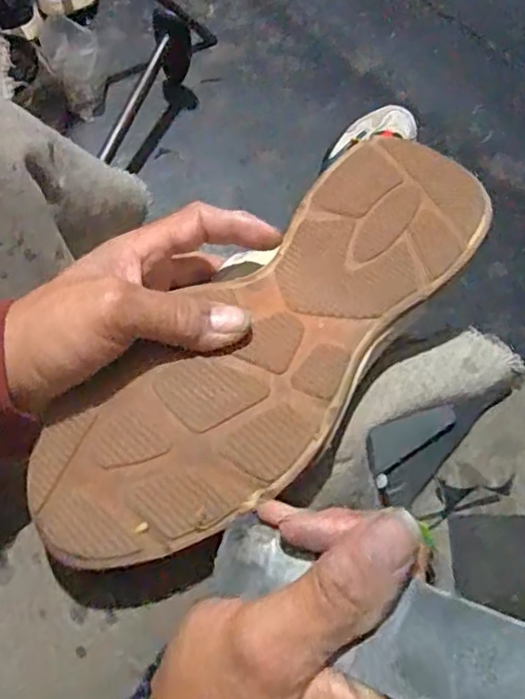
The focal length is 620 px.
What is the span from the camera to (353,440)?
306 mm

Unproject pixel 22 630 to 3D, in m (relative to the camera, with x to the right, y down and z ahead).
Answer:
(-0.108, 0.117, 0.309)

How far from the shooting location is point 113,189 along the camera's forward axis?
448 mm

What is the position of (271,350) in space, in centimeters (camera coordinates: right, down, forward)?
(0.3, -0.5, 29.2)

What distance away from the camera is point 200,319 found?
278 mm

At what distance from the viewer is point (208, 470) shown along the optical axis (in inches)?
10.88

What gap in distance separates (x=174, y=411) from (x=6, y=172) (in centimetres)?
17.6

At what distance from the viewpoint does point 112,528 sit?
27.4 cm

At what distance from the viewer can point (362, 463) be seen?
306mm

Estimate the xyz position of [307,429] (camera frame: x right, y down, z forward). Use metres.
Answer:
(0.018, 0.028, 0.281)

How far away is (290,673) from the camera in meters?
0.227

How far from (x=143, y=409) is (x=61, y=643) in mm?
106

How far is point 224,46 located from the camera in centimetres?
80.4

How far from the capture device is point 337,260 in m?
0.313
